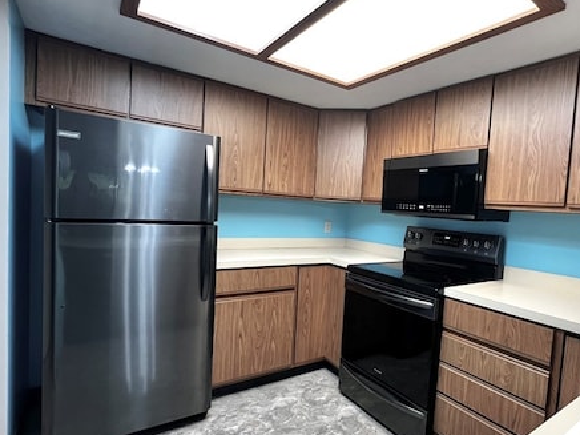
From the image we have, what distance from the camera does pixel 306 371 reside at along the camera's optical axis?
8.98 ft

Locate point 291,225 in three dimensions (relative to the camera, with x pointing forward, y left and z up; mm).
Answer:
(3202, -46, -76)

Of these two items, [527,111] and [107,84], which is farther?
[107,84]

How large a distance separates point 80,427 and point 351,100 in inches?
100

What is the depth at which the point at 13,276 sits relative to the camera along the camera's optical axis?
1.88 m

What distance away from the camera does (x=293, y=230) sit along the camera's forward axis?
321 centimetres

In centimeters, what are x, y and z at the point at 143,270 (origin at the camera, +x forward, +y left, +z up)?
(193, 73, -28)

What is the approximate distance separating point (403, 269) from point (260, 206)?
1.34m

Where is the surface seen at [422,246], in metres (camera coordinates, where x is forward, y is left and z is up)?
(2.51, -1.01, -0.22)

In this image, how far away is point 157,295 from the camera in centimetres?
198

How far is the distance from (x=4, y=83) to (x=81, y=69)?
538 mm

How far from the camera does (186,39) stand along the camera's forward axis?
191 cm

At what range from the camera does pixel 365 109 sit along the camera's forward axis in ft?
9.34

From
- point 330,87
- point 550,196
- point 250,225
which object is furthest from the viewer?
point 250,225

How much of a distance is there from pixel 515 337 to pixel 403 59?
4.99 ft

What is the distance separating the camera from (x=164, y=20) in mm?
1768

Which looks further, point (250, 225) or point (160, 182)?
point (250, 225)

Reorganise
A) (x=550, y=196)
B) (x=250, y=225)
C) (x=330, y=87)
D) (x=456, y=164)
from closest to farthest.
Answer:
(x=550, y=196)
(x=456, y=164)
(x=330, y=87)
(x=250, y=225)

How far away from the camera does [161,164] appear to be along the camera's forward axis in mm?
1957

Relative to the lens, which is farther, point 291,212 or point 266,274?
point 291,212

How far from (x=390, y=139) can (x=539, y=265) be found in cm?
135

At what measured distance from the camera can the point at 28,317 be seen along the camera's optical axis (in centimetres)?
244

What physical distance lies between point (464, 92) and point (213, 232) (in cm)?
173
